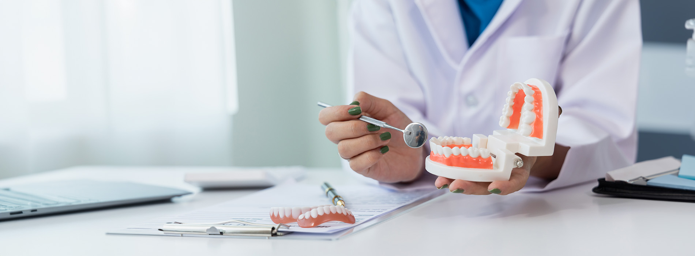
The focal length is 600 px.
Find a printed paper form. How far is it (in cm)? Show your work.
Pixel: (299, 196)
Endpoints: (128, 227), (436, 192)
Size in the image = sqrt((436 - 128)^2 + (227 - 192)^2) = 310 px
True size: about 31.7 cm
Depth = focal length * true size / size in the image = 600 * 31.7 / 310 = 61.4 cm
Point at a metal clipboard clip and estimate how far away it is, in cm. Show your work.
Pixel: (226, 228)
Endpoints: (160, 228), (290, 232)
Size in the image = sqrt((290 - 160)^2 + (232 - 228)^2) = 130 px
True size: about 10.3 cm
Depth = focal length * true size / size in the image = 600 * 10.3 / 130 = 47.5 cm
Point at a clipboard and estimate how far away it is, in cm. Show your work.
Pixel: (268, 228)
Endpoints: (110, 231), (443, 192)
Size in the image = sqrt((443 - 110)^2 + (231 - 192)^2) = 335 px
True size: about 27.2 cm
Depth = focal length * true size / size in the image = 600 * 27.2 / 335 = 48.7 cm
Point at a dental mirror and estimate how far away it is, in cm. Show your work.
Pixel: (409, 134)
Endpoints: (318, 103), (427, 139)
Size in the image = sqrt((427 - 318)^2 + (139 - 103)^2) = 115 px
True size: about 10.4 cm
Depth = focal length * true size / size in the image = 600 * 10.4 / 115 = 54.3 cm
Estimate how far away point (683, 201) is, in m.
0.566
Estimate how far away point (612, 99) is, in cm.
73.0
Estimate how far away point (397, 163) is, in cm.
66.2
